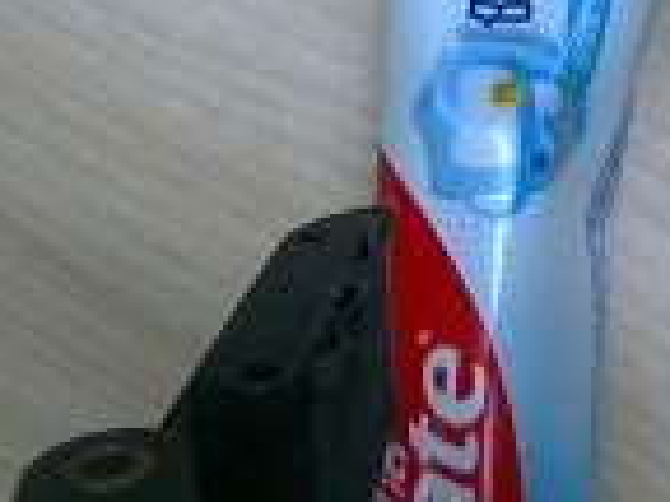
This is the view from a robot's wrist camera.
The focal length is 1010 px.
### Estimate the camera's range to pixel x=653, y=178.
7.0 in

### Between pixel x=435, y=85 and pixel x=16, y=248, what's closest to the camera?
Pixel x=435, y=85

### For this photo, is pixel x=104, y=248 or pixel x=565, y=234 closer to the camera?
Pixel x=565, y=234

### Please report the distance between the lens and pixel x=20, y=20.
7.3 in

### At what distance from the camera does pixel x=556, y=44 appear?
6.0 in

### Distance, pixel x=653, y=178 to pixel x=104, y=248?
3.8 in

